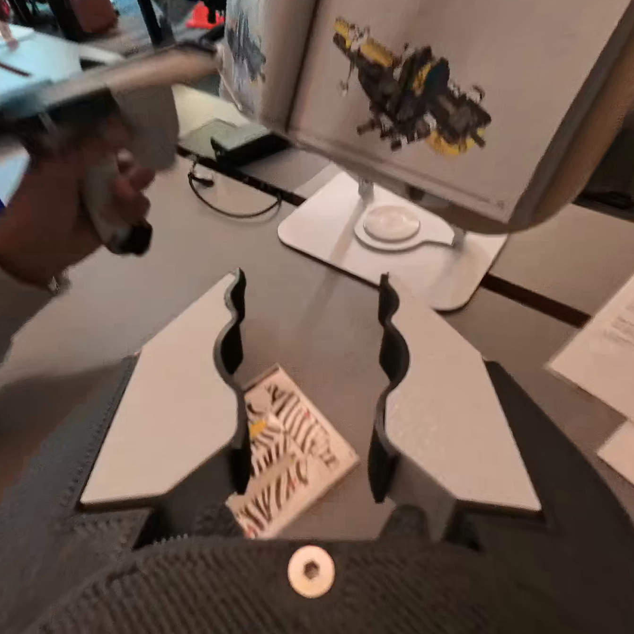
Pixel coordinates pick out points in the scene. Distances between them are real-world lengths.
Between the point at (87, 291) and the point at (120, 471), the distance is 408 mm.
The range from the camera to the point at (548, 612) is 48 mm.
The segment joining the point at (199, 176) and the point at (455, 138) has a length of 406 mm.
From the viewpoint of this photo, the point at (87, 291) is 409 mm away.
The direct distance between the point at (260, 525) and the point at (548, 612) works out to 244 mm.
